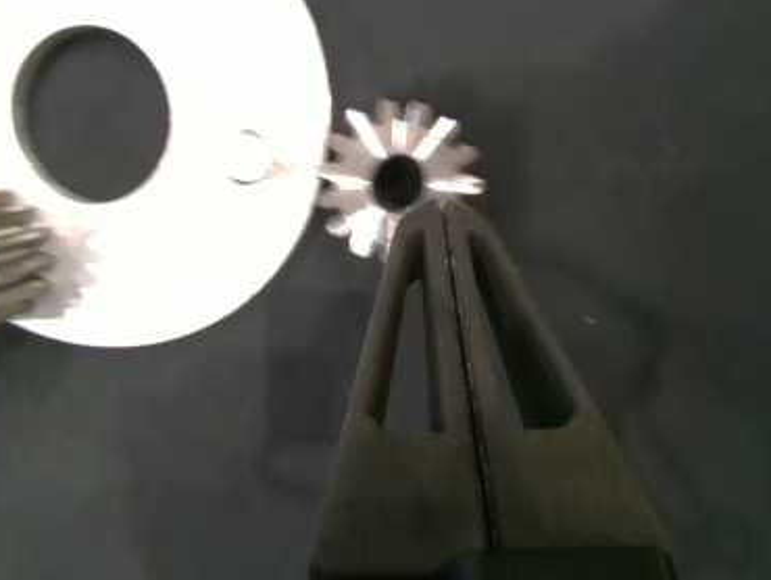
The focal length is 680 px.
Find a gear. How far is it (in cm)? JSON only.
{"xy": [399, 163], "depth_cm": 17.9}
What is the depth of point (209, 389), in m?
0.21
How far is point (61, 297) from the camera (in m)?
0.20
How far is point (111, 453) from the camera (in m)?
0.22
